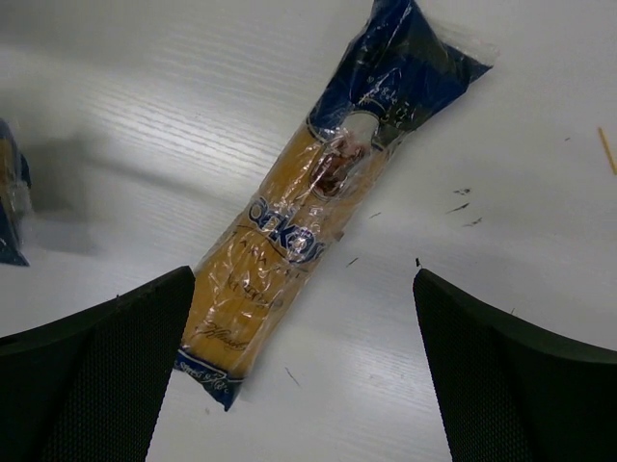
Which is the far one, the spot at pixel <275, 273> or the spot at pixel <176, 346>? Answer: The spot at pixel <275, 273> is the more distant one.
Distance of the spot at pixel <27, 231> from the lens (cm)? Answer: The camera is 27.2 cm from the spot at pixel <27, 231>.
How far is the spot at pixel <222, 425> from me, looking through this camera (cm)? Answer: Roughly 28.6 cm from the viewpoint.
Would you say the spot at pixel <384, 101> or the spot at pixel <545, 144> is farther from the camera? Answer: The spot at pixel <545, 144> is further away.
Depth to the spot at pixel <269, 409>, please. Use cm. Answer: That's 28.2 cm.
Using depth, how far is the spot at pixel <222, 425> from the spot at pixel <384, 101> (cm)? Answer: Around 25.9 cm.
